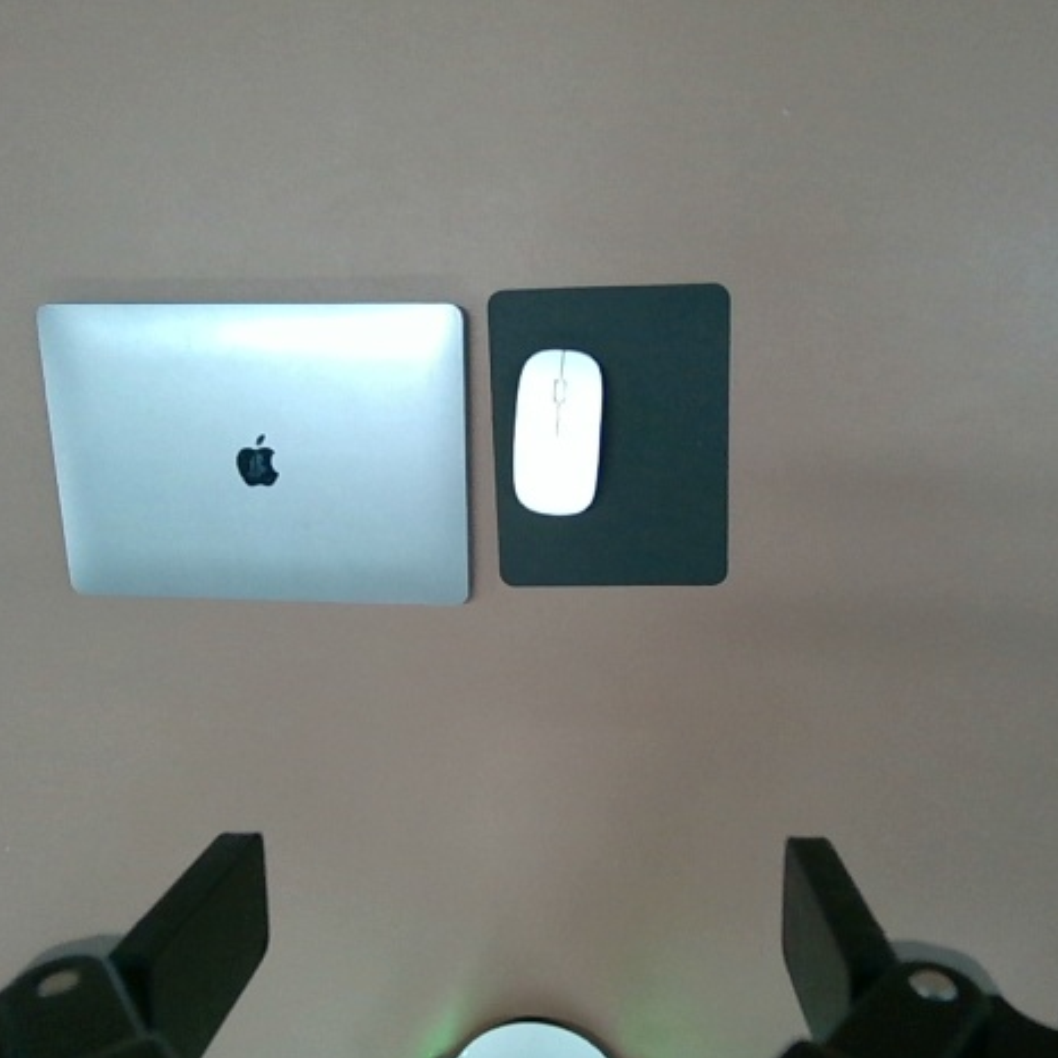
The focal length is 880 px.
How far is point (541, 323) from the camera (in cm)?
60.1
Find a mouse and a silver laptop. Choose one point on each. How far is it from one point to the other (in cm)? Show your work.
Mouse: at (559, 391), depth ≈ 60.0 cm
Silver laptop: at (250, 450), depth ≈ 62.7 cm
Offset in the image plane ≈ 22.4 cm
Depth offset = 62.7 − 60.0 = 2.7 cm
Total distance = √(offset in the image plane² + depth offset²) = √(22.4² + 2.7²) = 22.6 cm
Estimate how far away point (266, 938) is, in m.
0.156
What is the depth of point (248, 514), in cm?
63.9
